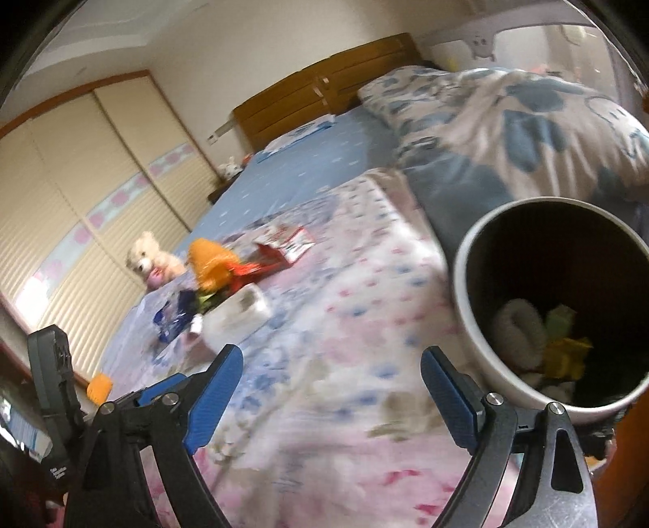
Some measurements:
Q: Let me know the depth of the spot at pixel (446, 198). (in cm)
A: Somewhere near 28 cm.
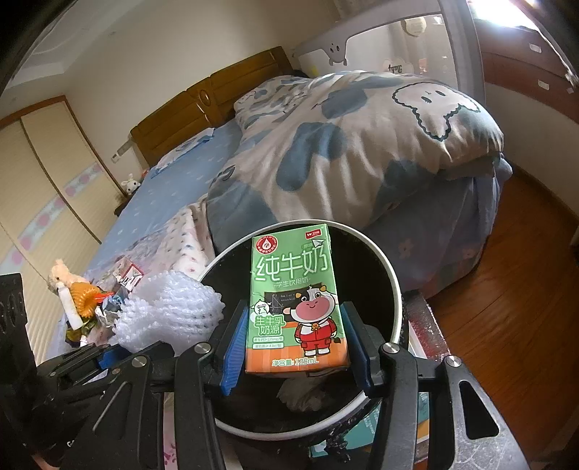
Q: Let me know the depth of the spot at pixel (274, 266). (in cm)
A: Somewhere near 13 cm.
